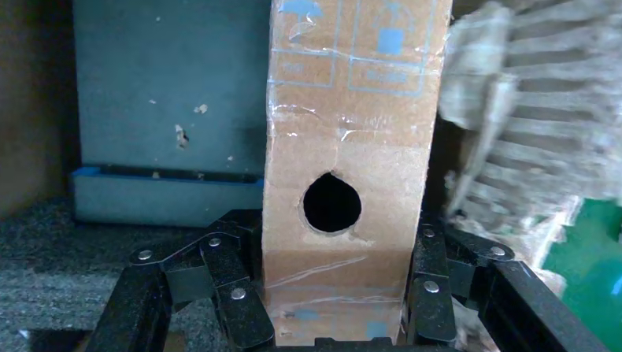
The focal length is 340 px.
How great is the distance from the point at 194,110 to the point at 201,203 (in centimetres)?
8.7

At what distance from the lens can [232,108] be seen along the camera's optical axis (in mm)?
321

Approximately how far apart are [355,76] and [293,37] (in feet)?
0.068

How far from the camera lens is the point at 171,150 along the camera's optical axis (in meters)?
0.326

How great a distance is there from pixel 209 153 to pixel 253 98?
6.8 cm

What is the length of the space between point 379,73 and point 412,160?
28 millimetres

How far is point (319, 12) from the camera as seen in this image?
9.5cm

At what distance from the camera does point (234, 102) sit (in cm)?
32.0

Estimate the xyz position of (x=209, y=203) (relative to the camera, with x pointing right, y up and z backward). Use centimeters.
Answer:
(-9.6, -2.6, -32.5)

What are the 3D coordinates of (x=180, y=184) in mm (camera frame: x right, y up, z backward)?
(-122, -8, -321)

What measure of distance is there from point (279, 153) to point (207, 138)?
0.242 meters

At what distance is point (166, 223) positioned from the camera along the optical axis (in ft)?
1.061

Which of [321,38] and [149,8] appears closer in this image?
[321,38]

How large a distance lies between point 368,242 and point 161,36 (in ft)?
0.927

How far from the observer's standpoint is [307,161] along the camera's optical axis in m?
0.104

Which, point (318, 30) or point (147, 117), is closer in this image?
point (318, 30)

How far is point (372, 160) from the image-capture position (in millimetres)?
105

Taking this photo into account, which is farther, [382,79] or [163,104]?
[163,104]

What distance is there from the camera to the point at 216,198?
325mm

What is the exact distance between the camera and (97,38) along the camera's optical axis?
0.300 m

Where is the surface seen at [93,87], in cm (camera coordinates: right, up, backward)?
(-19.6, 8.0, -30.9)
